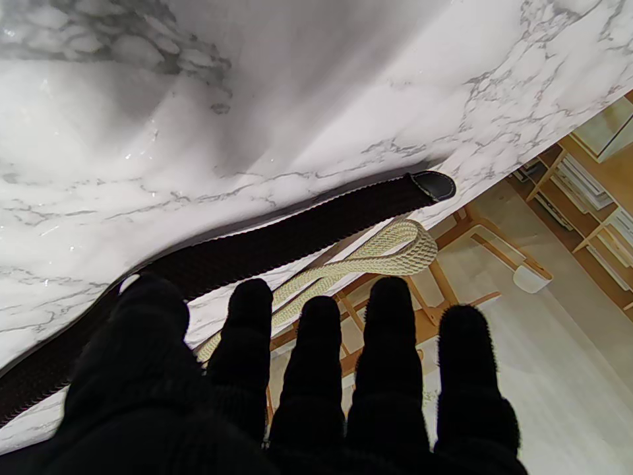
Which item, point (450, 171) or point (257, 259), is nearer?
point (257, 259)

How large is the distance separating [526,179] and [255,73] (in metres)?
0.662

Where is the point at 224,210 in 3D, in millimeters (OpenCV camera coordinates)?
(-51, -15, 199)

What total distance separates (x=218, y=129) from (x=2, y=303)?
13.8 cm

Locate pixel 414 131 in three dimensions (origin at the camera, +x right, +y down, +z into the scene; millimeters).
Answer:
(61, -66, 231)

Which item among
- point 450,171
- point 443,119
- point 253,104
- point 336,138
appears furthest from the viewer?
point 450,171

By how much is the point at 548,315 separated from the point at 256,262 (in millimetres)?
572

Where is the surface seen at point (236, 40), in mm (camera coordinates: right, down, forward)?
(-26, -63, 117)

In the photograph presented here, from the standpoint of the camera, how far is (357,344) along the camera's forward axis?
692mm

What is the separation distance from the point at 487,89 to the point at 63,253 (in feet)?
0.833

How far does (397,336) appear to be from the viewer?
0.121 meters

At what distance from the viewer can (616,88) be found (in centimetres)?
36.0

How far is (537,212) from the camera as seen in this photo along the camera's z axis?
64.3cm

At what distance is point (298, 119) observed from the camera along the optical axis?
16.5 centimetres

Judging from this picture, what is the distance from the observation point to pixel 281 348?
2.498 feet

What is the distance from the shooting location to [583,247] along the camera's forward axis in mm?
608

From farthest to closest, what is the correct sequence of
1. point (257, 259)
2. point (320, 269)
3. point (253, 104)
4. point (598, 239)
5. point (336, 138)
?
point (598, 239)
point (320, 269)
point (257, 259)
point (336, 138)
point (253, 104)

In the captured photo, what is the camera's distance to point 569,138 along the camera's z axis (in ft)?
2.128

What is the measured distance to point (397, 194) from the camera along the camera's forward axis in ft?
0.872

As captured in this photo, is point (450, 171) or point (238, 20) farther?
point (450, 171)

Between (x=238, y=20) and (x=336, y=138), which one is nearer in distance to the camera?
(x=238, y=20)

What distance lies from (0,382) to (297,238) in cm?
22.3

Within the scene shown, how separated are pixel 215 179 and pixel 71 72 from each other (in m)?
0.078
